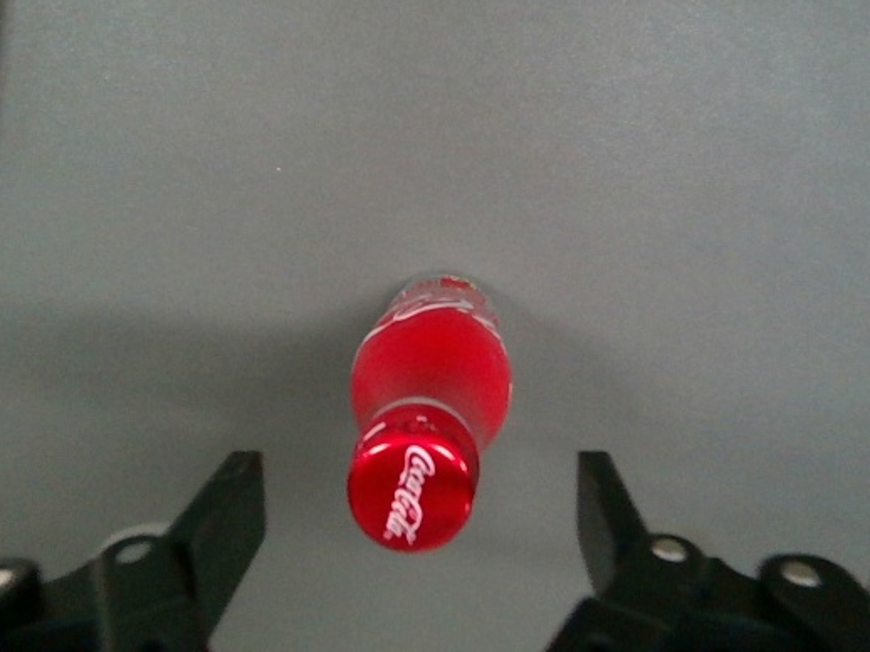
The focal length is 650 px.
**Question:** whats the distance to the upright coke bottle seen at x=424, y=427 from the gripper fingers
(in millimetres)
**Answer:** 12

